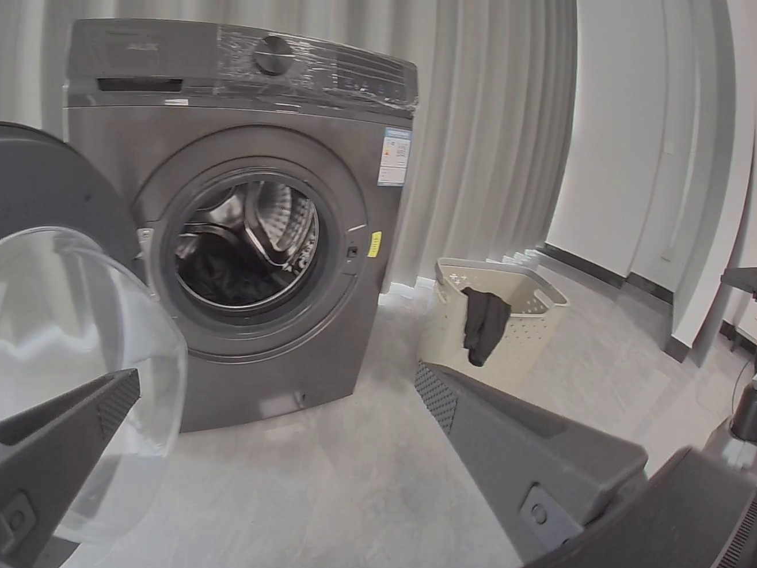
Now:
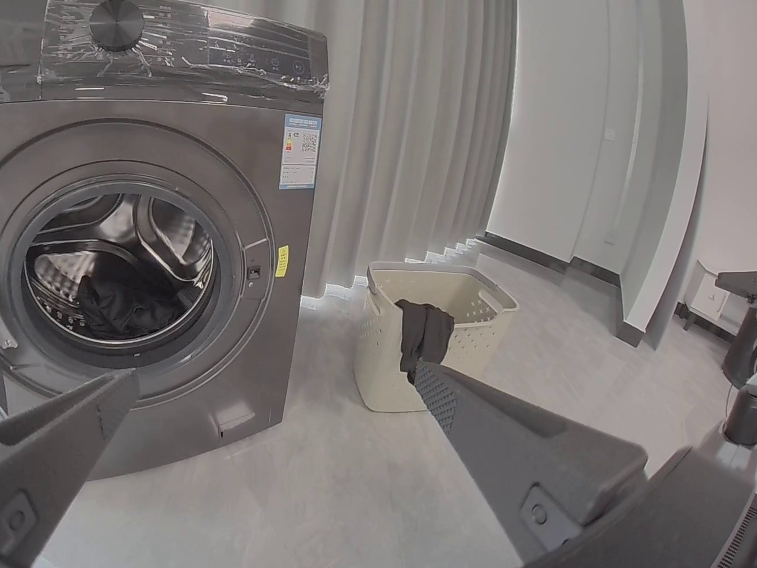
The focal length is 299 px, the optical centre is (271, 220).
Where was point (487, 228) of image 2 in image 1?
[547, 240]
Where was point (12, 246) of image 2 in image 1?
[174, 217]
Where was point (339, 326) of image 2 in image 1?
[403, 320]
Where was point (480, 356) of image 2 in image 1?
[531, 350]
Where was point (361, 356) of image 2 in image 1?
[425, 343]
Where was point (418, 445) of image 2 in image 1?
hidden
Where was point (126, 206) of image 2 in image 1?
[236, 198]
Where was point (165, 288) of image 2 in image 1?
[260, 269]
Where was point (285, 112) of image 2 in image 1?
[386, 126]
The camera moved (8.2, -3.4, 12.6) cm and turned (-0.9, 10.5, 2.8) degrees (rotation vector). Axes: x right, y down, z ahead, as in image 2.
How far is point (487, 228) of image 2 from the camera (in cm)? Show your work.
In image 1: (547, 240)
Lens distortion: too large to triangulate
Estimated depth ~ 217.2 cm
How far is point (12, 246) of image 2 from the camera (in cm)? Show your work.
In image 1: (174, 217)
Lens distortion: too large to triangulate
Estimated depth ~ 28.9 cm
